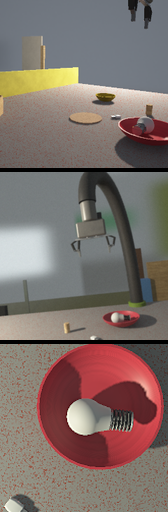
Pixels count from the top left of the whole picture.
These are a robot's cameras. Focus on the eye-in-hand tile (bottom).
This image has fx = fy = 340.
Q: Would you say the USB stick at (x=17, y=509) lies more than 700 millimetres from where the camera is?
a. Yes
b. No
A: b
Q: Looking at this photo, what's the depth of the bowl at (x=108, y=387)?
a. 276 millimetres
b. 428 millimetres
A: b
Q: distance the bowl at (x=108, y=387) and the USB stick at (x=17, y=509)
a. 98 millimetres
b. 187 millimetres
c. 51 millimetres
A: b
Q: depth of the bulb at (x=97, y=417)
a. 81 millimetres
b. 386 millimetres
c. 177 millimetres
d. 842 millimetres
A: b
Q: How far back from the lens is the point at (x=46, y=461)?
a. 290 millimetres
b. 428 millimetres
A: b
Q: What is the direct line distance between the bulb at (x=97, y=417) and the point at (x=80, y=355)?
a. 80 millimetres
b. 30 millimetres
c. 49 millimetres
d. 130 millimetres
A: a
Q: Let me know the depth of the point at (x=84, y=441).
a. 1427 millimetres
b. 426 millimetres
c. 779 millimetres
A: b
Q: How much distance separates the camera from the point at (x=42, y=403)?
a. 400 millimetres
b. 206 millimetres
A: a
